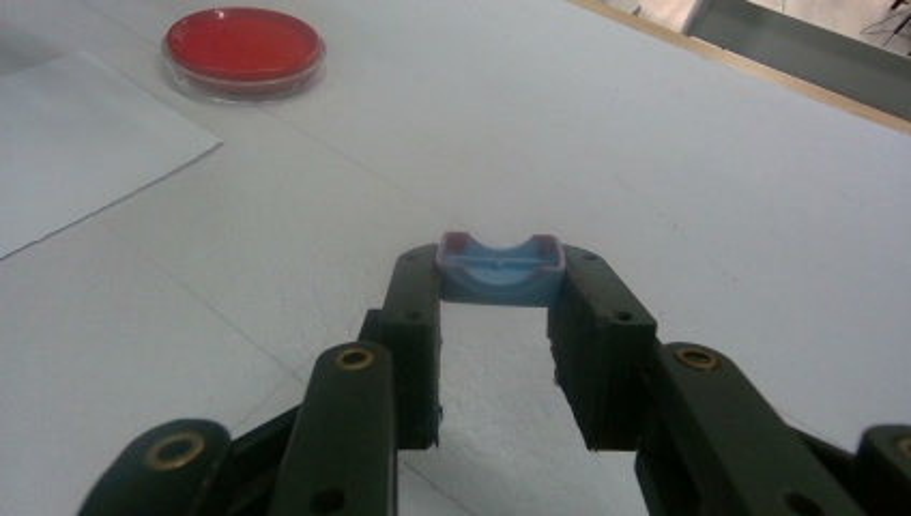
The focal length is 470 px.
### What's your best estimate of how long the blue cap is?
22 millimeters.

### Any idea how wide the blue cap is?
10 millimeters.

### What's the z-distance of the blue cap from the camera?
83 millimeters.

